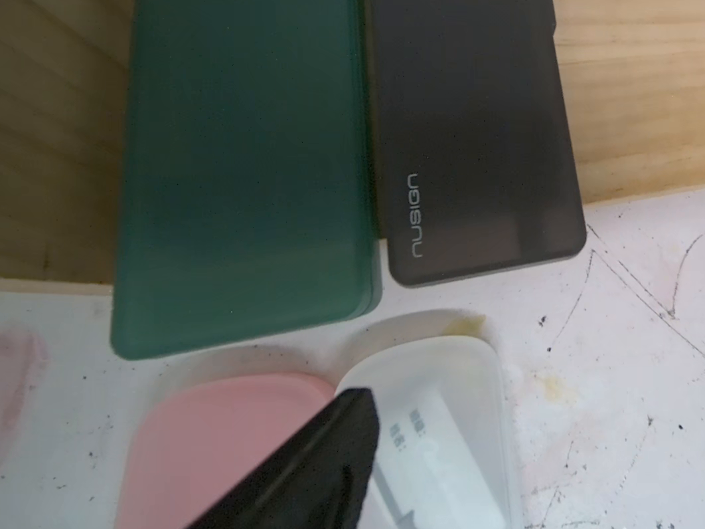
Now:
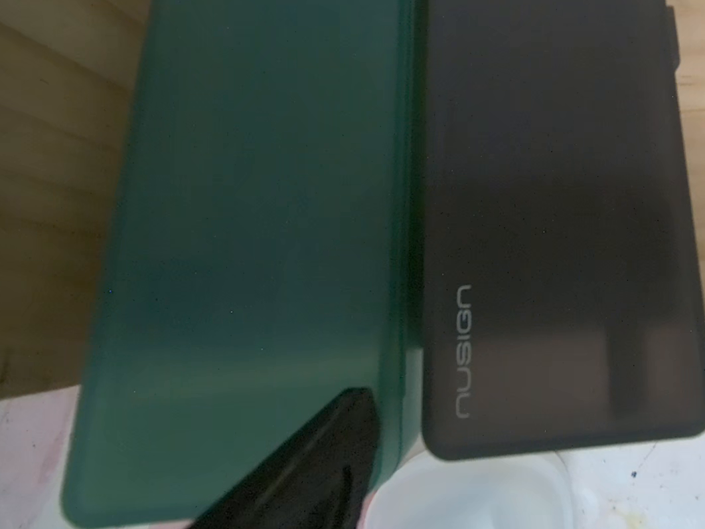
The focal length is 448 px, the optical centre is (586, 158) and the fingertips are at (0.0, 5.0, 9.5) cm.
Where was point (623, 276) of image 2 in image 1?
[523, 166]
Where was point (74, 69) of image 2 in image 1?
[73, 36]
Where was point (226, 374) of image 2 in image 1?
[235, 253]
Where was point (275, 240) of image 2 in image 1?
[263, 162]
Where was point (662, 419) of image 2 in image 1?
[553, 248]
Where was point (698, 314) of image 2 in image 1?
[576, 192]
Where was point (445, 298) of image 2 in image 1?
[398, 182]
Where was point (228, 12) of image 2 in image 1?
out of view
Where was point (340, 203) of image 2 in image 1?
[313, 132]
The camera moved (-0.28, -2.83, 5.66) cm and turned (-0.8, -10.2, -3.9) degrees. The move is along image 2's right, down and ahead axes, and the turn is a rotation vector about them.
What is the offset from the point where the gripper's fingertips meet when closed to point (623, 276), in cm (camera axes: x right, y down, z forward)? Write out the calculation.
Match in image 1: (523, 166)
Lens distortion: small
Without the rotation = (523, 166) rotated by (0.8, 10.2, 3.9) degrees = (603, 158)
Shift in y = 158 - 276 = -118 px
Pixels from centre = 158 - 158 = 0 px
Depth = (focal length * move down - pixels from centre * move ahead) / shift = (448 * (-2.83) - 0 * 5.66) / (-118) = (-1267.84 - 0) / (-118) = -1267.84 / (-118) = 10.7 cm
Right of the camera = (x - centre x) * depth / focal length = (623 - 586) * 10.7 / 448 = 0.9 cm
Down from the camera = (y - centre y) * depth / focal length = (276 - 158) * 10.7 / 448 = 2.8 cm
From the fingertips = (right, down, depth) - fingertips = (0.9, 2.8, 10.7) - (0.0, 5.0, 9.5) = (0.9, -2.2, 1.2) cm
Would the fingertips close on that exact spot? no
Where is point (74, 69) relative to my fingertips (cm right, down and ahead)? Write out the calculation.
Match in image 1: (73, 36)
Lens distortion: small
Without the rotation = (73, 36) rotated by (0.8, 10.2, 3.9) degrees = (234, 22)
Shift in x = 234 - 74 = 160 px
Pixels from centre = 234 - 586 = -352 px
Depth = (focal length * move right - pixels from centre * move ahead) / shift = (448 * (-0.28) - (-352) * 5.66) / 160 = (-125.44 - (-1992.32)) / 160 = 1866.88 / 160 = 11.7 cm
Right of the camera = (x - centre x) * depth / focal length = (74 - 586) * 11.7 / 448 = -13.4 cm
Down from the camera = (y - centre y) * depth / focal length = (69 - 158) * 11.7 / 448 = -2.3 cm
From the fingertips = (right, down, depth) - fingertips = (-13.4, -2.3, 11.7) - (0.0, 5.0, 9.5) = (-13.4, -7.3, 2.2) cm
Would the fingertips close on that exact spot? no
